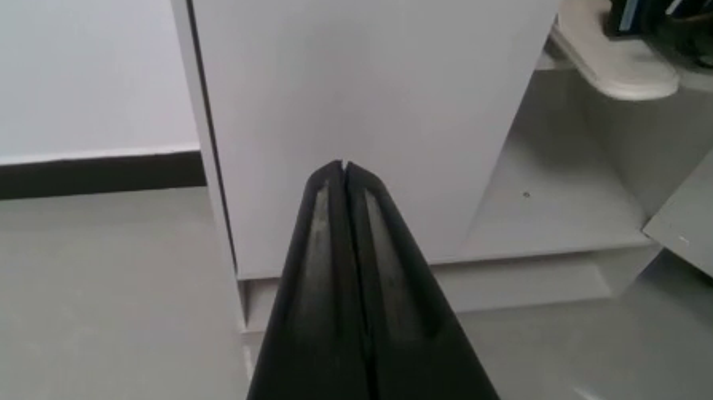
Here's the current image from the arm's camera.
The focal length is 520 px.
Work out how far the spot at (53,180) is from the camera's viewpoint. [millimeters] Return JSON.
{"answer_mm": 600}

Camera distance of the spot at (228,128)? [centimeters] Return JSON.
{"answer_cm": 32.2}

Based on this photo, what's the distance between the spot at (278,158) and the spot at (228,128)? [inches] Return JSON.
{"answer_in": 1.7}

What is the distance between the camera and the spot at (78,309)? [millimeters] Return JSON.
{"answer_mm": 545}

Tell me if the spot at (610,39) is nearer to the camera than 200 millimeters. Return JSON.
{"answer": false}

